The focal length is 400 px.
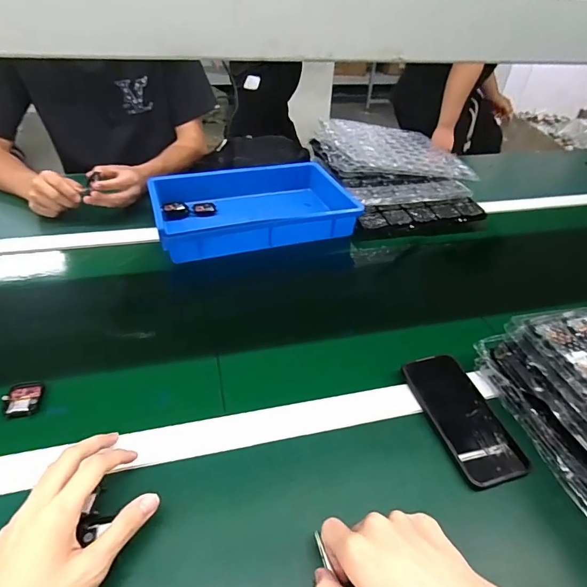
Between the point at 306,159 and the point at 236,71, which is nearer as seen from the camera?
the point at 306,159

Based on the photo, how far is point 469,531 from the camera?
39.3 cm

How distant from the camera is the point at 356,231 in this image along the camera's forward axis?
78.8 cm

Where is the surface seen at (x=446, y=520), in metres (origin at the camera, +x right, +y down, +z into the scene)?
(0.153, 0.225, 0.397)

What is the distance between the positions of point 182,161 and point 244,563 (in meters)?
0.812

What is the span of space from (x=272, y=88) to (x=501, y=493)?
5.588ft

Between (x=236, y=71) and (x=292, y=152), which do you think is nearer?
(x=292, y=152)

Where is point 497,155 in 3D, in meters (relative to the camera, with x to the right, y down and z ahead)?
(0.995, -0.677, 1.951)

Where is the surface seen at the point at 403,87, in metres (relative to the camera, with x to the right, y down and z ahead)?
(0.426, -0.800, 1.553)

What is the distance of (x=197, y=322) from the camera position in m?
1.127

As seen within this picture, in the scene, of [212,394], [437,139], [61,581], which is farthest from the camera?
[437,139]

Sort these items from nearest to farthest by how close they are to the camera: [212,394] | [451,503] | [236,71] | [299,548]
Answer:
[299,548]
[451,503]
[212,394]
[236,71]

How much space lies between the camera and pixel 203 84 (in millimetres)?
973

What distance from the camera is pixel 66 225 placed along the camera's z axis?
811mm

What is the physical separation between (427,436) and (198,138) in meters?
0.884

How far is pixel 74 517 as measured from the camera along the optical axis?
0.321 m

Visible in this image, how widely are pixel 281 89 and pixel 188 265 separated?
106.4 cm

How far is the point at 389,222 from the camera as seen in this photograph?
2.587ft

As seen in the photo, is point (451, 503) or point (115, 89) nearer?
point (451, 503)

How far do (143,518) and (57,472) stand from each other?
86mm

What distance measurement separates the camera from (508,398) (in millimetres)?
478

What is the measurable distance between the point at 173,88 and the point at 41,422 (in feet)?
2.634

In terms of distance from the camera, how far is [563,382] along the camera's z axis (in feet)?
1.364
